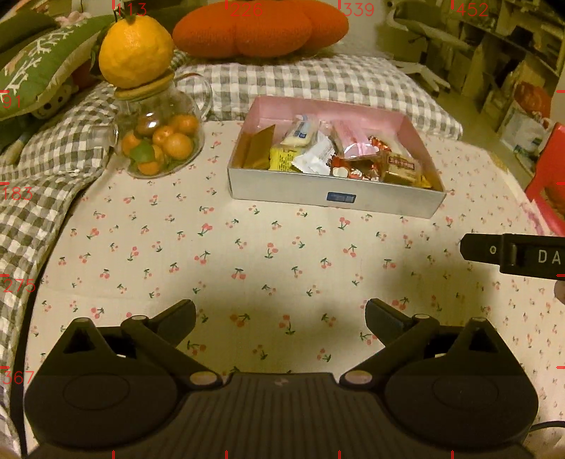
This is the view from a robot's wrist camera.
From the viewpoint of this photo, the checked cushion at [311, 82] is 0.392 m away.
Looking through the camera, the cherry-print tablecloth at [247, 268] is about 0.253 m away.
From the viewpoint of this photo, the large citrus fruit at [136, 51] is 0.197 m away.
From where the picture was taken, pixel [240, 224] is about 0.284 m away.
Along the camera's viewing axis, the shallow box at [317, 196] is 0.285 m out.
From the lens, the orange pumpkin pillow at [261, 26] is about 0.322 m away.
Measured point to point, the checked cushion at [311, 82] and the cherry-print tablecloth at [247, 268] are 0.339 m apart.
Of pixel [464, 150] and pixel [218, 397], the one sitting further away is pixel [464, 150].
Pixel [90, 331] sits 0.071 m from the camera.
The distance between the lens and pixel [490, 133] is 1.239 m.
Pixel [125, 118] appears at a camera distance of 0.272 m.
